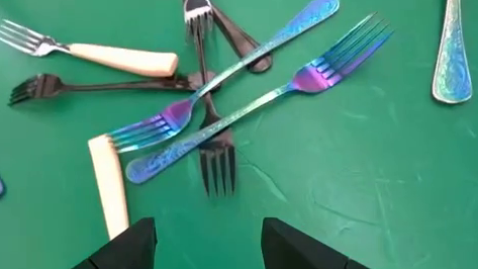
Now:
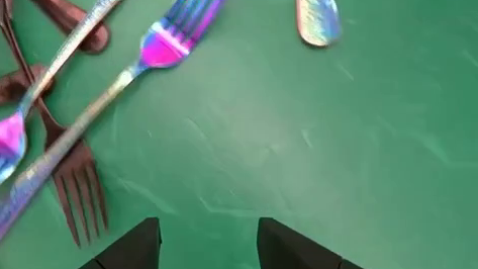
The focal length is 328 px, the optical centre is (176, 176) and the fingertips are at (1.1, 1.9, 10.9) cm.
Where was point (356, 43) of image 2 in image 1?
out of view
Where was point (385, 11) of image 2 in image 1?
out of view
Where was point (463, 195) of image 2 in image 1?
out of view
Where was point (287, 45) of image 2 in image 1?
[418, 97]
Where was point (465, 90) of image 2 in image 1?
out of view
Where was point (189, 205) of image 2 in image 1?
[298, 199]
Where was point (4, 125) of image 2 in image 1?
[177, 105]
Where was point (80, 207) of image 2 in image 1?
[214, 173]
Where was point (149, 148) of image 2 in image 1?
[278, 148]
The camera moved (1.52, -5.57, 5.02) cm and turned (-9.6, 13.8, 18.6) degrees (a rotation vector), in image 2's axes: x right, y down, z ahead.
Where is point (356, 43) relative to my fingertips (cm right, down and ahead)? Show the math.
Same point in image 1: out of view, so can't triangulate
Depth ≈ 16.9 cm
Right of the camera = (x - centre x) × depth / focal length = (356 - 176) × 16.9 / 328 = 9.3 cm
Down from the camera = (y - centre y) × depth / focal length = (43 - 176) × 16.9 / 328 = -6.9 cm
From the fingertips = (right, down, depth) - fingertips = (9.3, -6.9, 16.9) - (1.1, 1.9, 10.9) = (8.2, -8.8, 6.0) cm
Would the fingertips close on that exact spot? no
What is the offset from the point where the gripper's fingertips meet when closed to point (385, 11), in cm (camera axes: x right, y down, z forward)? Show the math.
Same point in image 1: out of view, so can't triangulate
Depth ≈ 16.9 cm
Right of the camera ≈ 10.9 cm
Down from the camera ≈ -8.6 cm
From the fingertips = (right, down, depth) - fingertips = (10.9, -8.6, 16.9) - (1.1, 1.9, 10.9) = (9.8, -10.5, 6.0) cm
Would the fingertips close on that exact spot? no
